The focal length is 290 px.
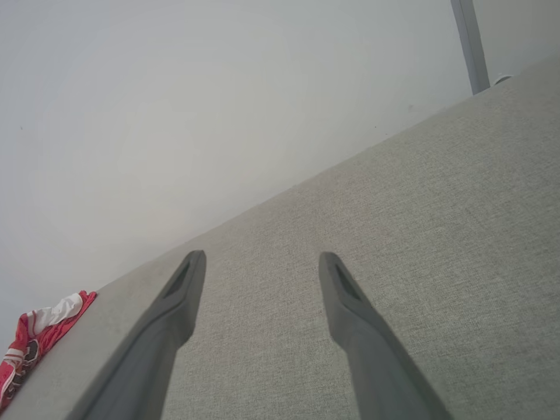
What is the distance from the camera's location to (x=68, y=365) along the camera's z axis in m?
0.40

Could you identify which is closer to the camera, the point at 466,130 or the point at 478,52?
the point at 466,130

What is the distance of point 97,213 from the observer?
25.31 inches

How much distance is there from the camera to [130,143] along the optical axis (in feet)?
1.81

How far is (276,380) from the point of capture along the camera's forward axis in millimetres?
207

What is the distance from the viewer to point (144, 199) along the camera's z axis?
0.62 meters

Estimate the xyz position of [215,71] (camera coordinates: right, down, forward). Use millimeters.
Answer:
(-111, -239, 486)

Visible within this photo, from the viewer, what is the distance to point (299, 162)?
0.58 meters

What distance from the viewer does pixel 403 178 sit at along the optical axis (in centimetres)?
29.8

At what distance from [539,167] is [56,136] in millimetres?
724

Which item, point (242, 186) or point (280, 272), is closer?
point (280, 272)

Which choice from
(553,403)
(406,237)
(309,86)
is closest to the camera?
(553,403)

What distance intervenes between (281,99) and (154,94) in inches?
9.03

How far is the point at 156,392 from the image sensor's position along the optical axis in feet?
0.21

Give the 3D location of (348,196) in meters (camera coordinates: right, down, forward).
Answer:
(0.075, -0.015, 0.323)

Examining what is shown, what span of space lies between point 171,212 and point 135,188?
0.305 feet

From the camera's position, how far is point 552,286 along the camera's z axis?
0.16m

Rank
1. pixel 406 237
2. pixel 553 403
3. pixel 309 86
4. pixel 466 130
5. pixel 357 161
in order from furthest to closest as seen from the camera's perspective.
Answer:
pixel 309 86 → pixel 357 161 → pixel 466 130 → pixel 406 237 → pixel 553 403

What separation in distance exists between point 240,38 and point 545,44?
1.785 feet

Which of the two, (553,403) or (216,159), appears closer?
(553,403)

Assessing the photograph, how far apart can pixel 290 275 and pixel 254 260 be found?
0.06 meters

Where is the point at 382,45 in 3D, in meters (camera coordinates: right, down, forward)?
(0.165, -0.266, 0.471)

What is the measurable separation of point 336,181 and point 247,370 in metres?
0.24
